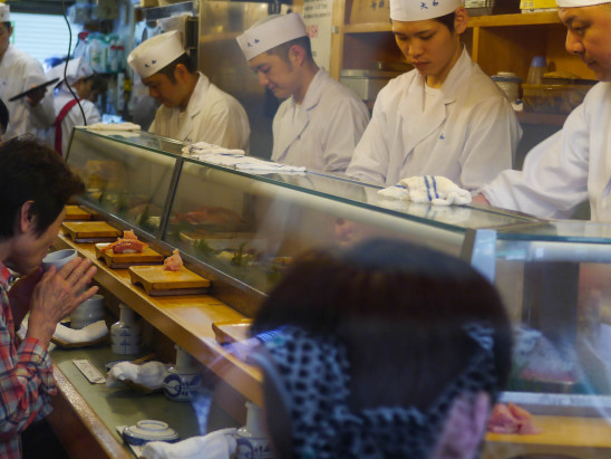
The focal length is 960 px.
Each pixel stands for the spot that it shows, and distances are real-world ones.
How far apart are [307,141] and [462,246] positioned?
311 cm

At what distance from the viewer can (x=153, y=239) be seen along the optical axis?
11.5 ft

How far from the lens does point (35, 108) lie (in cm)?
736

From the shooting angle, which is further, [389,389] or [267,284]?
[267,284]

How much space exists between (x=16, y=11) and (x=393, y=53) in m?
7.12

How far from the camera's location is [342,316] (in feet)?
2.72

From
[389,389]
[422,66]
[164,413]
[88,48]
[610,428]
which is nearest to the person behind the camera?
[389,389]

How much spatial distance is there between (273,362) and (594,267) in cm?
87

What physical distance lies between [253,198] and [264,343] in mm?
1867

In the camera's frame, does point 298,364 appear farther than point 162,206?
No

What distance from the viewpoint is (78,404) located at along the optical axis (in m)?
2.58

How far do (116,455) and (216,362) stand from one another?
313 millimetres

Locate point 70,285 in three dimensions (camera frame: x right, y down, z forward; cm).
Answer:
(-58, 14, 240)

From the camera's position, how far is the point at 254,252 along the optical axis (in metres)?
2.77

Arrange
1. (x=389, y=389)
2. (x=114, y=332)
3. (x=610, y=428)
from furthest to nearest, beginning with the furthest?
(x=114, y=332) → (x=610, y=428) → (x=389, y=389)

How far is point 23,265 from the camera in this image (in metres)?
2.39

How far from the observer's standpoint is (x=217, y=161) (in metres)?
3.12

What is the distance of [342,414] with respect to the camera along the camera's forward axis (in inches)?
33.0

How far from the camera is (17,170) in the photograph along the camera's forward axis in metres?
2.31

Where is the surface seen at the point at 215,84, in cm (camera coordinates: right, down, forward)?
(-53, -86, 568)

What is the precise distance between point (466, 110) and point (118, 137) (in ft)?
5.29

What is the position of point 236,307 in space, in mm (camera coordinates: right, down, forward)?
(-196, 222, 2780)
